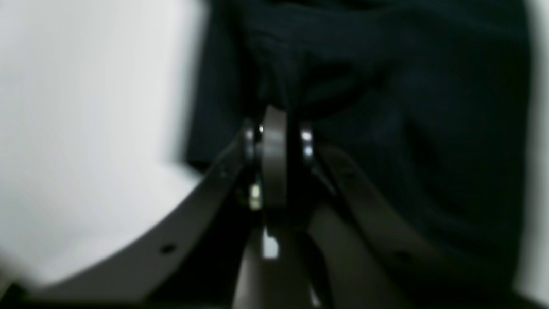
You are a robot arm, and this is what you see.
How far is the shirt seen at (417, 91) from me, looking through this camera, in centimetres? 17.5 centimetres
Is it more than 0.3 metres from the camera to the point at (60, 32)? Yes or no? no
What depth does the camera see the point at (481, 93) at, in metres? 0.180 metres
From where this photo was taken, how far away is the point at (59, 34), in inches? 7.4 inches
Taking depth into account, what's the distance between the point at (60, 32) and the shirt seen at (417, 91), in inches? 9.3 inches
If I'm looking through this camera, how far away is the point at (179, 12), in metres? 0.190 metres
